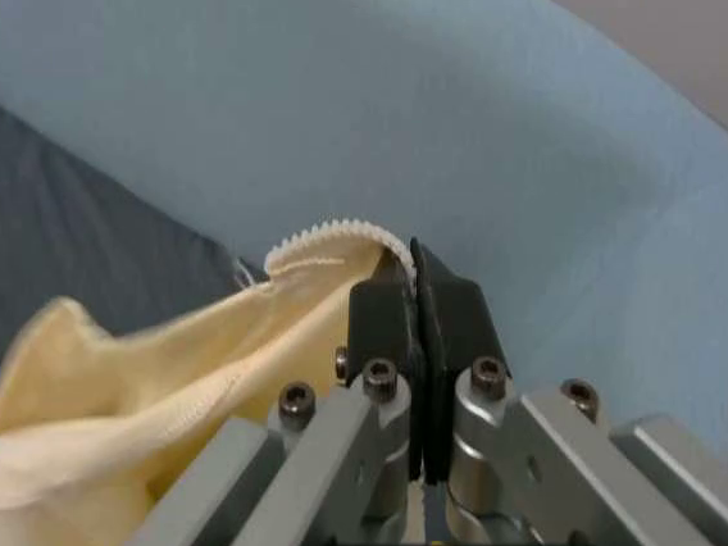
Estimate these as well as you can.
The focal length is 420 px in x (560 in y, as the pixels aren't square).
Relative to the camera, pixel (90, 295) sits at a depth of fifty-six centimetres.
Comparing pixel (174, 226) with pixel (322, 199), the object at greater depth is pixel (174, 226).
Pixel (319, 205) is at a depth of fifty-three centimetres.
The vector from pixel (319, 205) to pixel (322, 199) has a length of one centimetre.
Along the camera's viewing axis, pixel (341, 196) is fifty-one centimetres out.
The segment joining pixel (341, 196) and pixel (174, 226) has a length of thirty-one centimetres.
